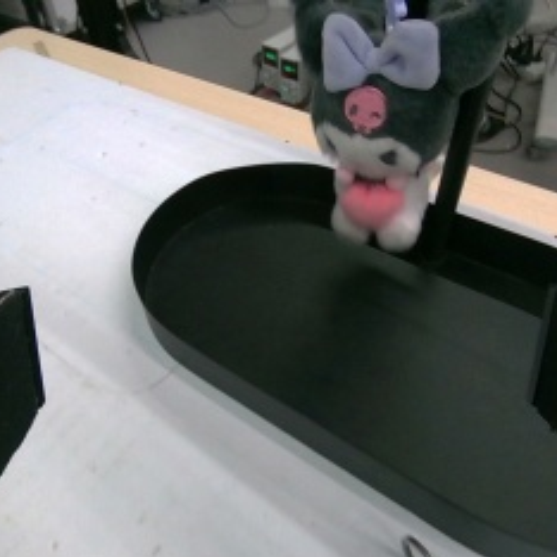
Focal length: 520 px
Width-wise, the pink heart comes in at 0.023 metres.
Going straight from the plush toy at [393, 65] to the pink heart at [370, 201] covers 0.061 metres.
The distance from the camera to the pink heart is 0.239 metres.
